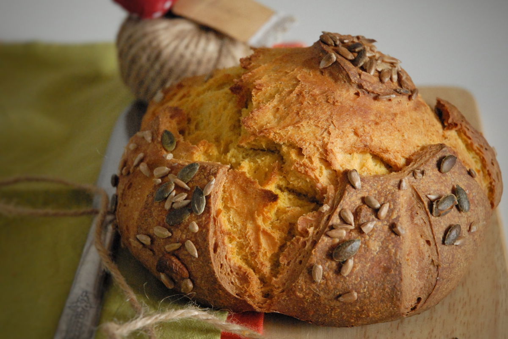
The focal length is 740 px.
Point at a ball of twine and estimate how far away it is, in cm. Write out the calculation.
Position in the image: (171, 52)
Endpoints: (118, 57), (248, 46)
Apparent size = √((248 − 118)² + (57 − 46)²) = 130 px
True size ≈ 9.0 cm
Depth = focal length × true size / apparent size = 740 × 9.0 / 130 = 51.2 cm
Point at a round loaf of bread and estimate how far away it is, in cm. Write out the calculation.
Position in the image: (308, 188)
Endpoints: (119, 179), (500, 194)
Apparent size = √((500 − 119)² + (194 − 179)²) = 381 px
True size ≈ 18.4 cm
Depth = focal length × true size / apparent size = 740 × 18.4 / 381 = 35.7 cm
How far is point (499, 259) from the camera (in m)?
0.407
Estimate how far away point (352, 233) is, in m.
0.341
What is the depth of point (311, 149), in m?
0.352
